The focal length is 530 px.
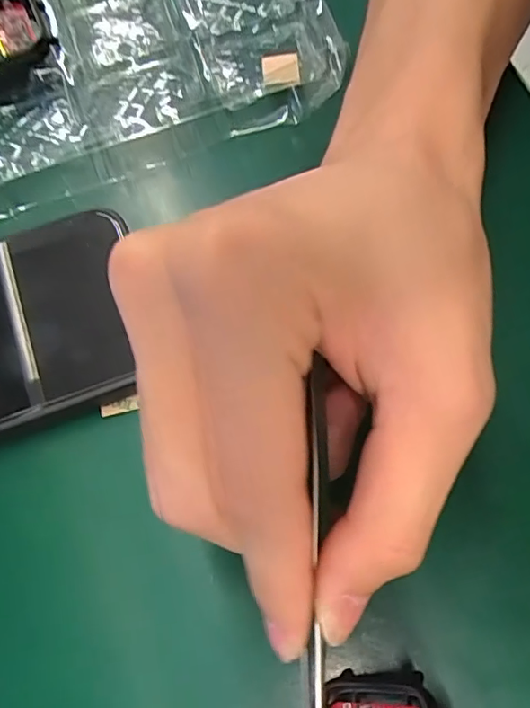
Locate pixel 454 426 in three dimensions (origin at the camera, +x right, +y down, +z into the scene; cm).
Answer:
(4.3, 1.7, 11.5)

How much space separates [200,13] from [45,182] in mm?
117

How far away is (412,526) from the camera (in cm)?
11.2

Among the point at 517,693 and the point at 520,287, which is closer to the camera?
the point at 517,693

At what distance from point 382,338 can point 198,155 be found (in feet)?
0.524

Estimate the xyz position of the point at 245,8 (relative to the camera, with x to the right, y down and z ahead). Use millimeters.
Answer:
(-7, -153, 286)

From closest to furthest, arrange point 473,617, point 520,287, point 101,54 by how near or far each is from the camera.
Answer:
point 473,617 < point 520,287 < point 101,54

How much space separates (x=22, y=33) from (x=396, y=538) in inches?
10.90

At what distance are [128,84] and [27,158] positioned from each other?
5.5 cm

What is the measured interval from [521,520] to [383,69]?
0.494 feet

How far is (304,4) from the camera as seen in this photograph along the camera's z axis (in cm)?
27.7

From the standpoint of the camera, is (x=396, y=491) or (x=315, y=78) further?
(x=315, y=78)

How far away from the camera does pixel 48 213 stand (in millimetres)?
247

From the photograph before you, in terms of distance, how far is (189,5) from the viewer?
29.5cm

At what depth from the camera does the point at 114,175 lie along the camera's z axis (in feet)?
0.813

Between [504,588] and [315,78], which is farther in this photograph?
[315,78]

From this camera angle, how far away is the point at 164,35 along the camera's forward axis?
0.281m

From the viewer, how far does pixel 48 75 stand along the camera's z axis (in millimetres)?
271

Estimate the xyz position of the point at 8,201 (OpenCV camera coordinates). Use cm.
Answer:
(-10.3, -5.7, 24.2)

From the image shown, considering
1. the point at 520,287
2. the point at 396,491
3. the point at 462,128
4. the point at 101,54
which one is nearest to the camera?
the point at 396,491

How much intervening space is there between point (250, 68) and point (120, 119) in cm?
6.0

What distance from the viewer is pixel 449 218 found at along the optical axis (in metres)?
0.134

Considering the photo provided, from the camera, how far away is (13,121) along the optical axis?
26.2 centimetres
